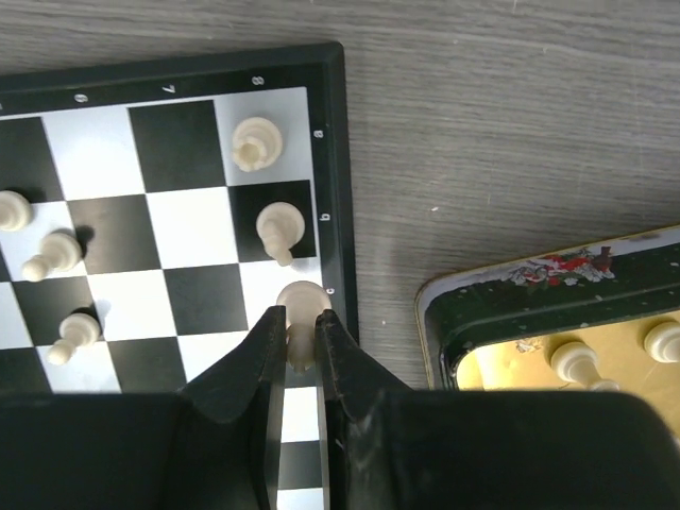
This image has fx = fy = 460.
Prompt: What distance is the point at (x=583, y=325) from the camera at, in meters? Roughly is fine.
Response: Looks like 0.16 m.

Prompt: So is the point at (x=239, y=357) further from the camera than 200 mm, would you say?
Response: no

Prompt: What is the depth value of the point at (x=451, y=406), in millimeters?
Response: 34 mm or so.

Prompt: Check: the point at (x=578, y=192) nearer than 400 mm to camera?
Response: yes

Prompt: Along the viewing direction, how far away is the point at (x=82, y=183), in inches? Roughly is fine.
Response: 7 in or so.

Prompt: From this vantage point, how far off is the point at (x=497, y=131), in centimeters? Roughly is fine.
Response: 19 cm or so.

